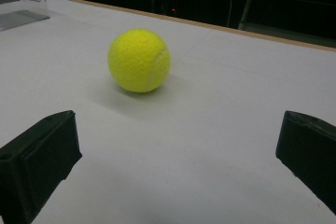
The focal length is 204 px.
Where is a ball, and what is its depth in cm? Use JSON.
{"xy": [138, 61], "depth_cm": 18.9}
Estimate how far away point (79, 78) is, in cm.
25.0
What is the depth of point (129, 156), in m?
0.165
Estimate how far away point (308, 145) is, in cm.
7.5
